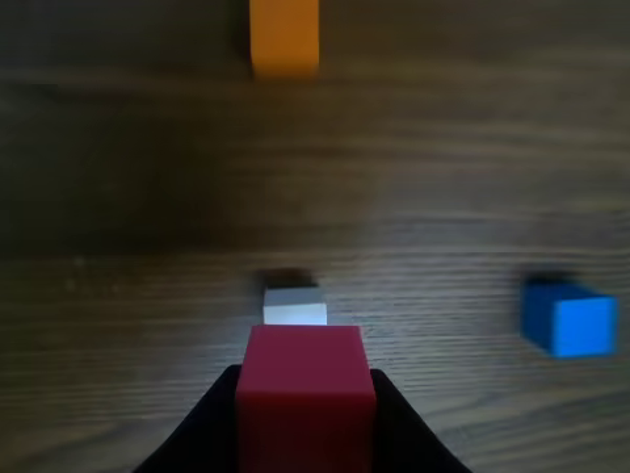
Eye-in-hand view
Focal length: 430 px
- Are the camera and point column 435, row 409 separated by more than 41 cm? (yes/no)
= no
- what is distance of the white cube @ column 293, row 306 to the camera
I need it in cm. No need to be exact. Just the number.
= 18
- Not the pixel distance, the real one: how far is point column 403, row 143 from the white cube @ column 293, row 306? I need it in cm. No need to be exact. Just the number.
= 9
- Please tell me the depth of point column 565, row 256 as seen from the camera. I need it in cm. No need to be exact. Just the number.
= 21
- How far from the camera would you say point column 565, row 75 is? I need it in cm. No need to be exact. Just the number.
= 20
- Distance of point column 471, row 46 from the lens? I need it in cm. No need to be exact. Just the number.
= 19
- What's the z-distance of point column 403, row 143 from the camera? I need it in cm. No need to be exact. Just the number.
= 20
